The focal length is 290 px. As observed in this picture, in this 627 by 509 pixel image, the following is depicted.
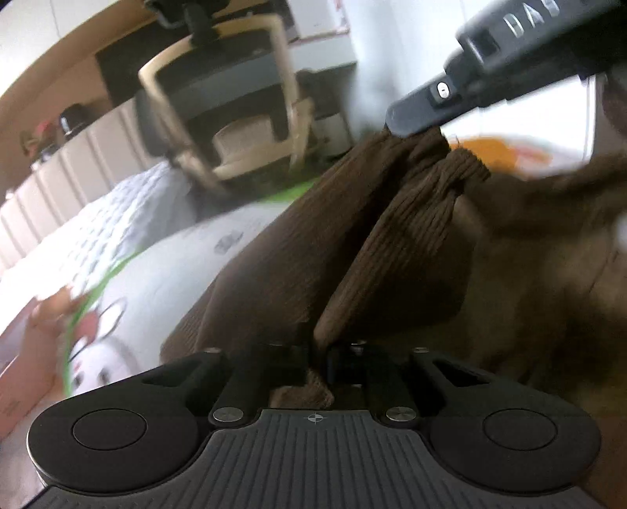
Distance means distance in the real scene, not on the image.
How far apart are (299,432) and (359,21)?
1487 millimetres

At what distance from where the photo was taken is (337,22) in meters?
1.14

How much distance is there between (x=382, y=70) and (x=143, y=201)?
3.694 feet

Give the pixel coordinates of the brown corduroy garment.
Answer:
[352, 243]

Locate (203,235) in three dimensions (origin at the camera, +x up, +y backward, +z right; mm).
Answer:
(25, -308, -125)

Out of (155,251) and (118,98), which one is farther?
(118,98)

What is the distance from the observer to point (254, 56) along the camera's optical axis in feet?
2.41

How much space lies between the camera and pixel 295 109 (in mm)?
885

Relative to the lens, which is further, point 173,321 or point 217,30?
point 217,30

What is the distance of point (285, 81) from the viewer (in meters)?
0.83

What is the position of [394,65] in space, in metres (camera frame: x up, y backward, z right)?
(0.813, -0.989, 0.336)

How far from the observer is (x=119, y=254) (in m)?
0.44

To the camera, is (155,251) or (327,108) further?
(327,108)

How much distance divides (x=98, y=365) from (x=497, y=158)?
1.659ft

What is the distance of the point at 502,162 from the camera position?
0.945ft

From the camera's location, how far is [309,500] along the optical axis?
0.04m

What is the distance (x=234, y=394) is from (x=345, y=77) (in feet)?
5.91

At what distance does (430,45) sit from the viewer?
0.73m
